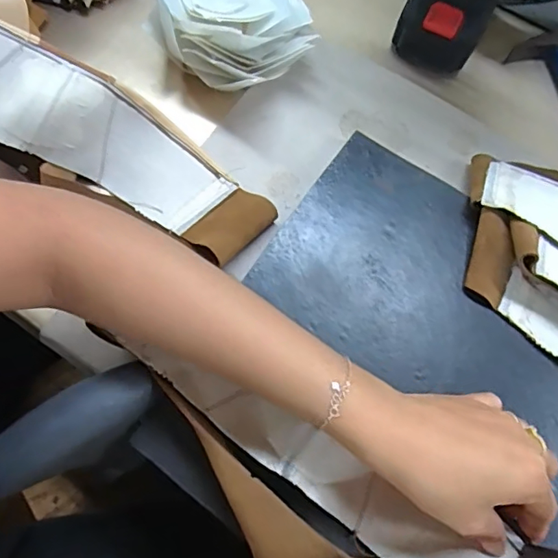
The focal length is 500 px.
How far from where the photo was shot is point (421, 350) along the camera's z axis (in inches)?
15.00

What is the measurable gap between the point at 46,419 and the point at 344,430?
177mm

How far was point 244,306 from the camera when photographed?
0.934 feet

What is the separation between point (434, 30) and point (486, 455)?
13.90 inches

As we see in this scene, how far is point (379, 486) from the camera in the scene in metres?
0.339

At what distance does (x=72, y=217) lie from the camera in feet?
0.873

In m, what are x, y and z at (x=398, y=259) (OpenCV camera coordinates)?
(0.094, -0.017, 0.403)

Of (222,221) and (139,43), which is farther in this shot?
(139,43)

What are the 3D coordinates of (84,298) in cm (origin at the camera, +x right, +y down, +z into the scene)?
(-10.7, 1.0, 27.4)

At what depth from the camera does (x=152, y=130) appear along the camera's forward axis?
1.352ft

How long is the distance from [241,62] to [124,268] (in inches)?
9.71

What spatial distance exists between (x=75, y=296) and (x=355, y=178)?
24.4 centimetres

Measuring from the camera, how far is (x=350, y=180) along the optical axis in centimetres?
41.5

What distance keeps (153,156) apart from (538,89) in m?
0.376

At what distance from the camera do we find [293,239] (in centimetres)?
39.6

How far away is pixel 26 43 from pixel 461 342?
39.7 centimetres

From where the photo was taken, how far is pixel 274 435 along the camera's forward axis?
0.328 m

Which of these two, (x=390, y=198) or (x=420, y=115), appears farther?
(x=420, y=115)

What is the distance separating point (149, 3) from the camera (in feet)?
1.550

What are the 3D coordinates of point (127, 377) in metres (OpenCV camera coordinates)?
(-0.099, 0.063, 0.331)

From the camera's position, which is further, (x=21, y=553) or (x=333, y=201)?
(x=21, y=553)

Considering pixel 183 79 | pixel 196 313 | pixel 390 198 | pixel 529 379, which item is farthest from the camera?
pixel 183 79

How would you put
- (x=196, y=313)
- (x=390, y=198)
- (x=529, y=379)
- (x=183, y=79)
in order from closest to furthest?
(x=196, y=313) < (x=529, y=379) < (x=390, y=198) < (x=183, y=79)
